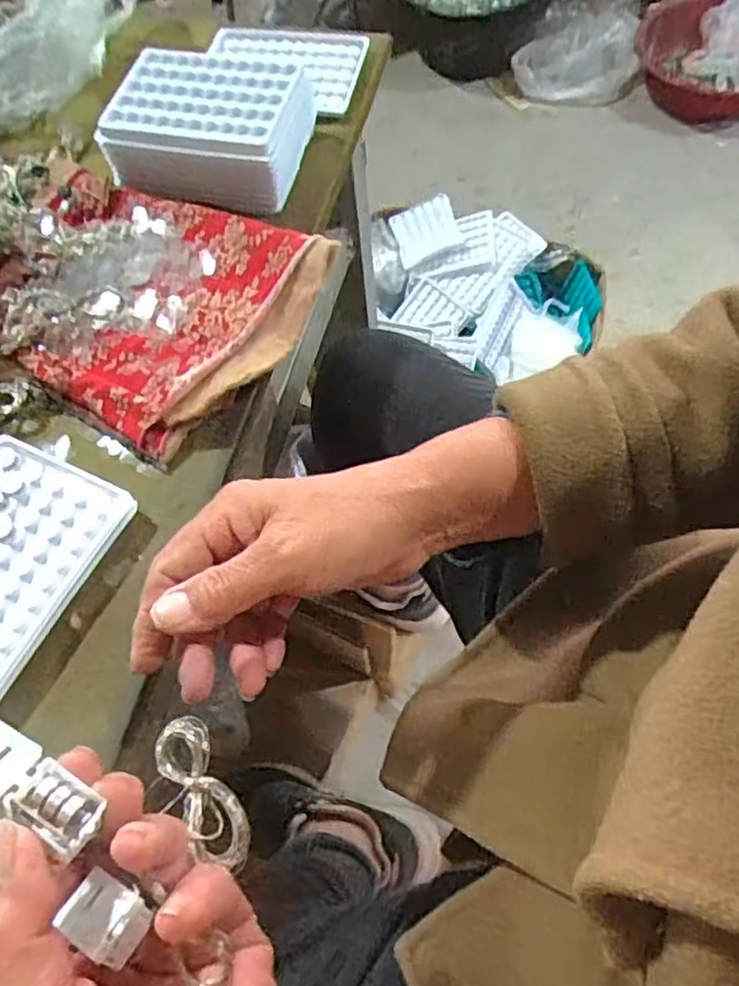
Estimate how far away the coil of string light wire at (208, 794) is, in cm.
24.3
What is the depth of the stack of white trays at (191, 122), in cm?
47.3
